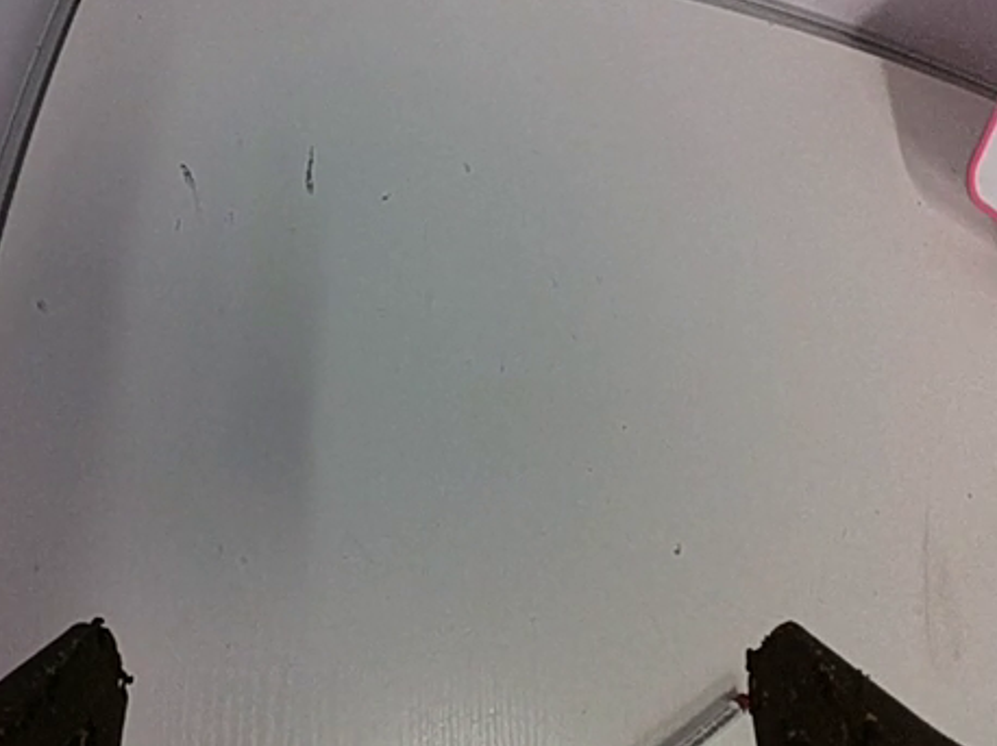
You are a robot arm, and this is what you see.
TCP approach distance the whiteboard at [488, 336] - 25 cm.
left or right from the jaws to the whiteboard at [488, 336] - Right.
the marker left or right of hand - Right.
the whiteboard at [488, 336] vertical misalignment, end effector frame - Down by 8 cm.
